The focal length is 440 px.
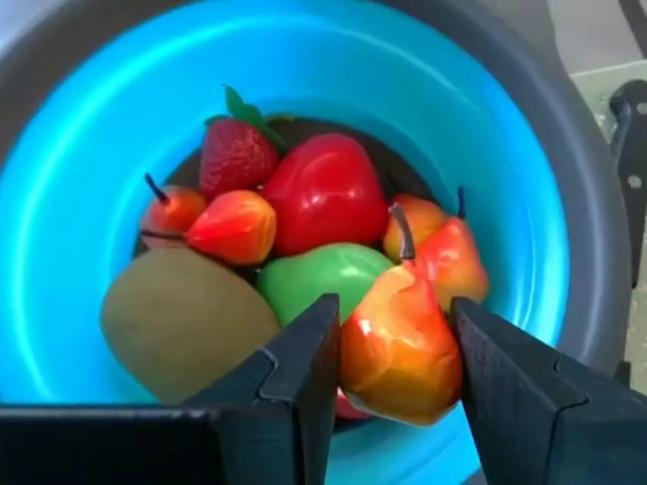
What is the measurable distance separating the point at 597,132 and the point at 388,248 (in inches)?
3.28

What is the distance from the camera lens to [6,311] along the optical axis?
0.14 metres

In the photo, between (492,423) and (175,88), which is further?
(175,88)

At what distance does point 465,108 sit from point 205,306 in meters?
0.12

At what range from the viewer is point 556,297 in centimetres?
13.0

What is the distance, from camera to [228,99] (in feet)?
0.60

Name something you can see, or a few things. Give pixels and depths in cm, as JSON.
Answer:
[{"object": "red apple", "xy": [321, 187], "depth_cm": 18.1}, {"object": "strawberry", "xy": [236, 152], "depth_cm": 18.0}, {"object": "kiwi", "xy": [182, 321], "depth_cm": 14.3}, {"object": "bowl", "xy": [54, 231], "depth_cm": 15.2}, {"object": "red-and-yellow toy pear", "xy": [401, 353], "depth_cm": 8.8}]

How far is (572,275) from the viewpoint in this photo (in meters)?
0.13

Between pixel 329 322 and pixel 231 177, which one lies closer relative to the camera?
pixel 329 322

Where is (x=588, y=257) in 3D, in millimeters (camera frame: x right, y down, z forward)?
(77, 4, 121)

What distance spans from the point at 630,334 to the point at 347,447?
0.450 ft

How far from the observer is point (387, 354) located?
0.291 ft

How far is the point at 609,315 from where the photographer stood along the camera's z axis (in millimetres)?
113

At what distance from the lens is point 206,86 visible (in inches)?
6.94

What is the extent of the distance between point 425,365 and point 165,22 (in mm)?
144

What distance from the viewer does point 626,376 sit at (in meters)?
0.18

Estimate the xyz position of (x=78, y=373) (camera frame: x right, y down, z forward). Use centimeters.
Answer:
(-7.6, 4.1, 14.1)
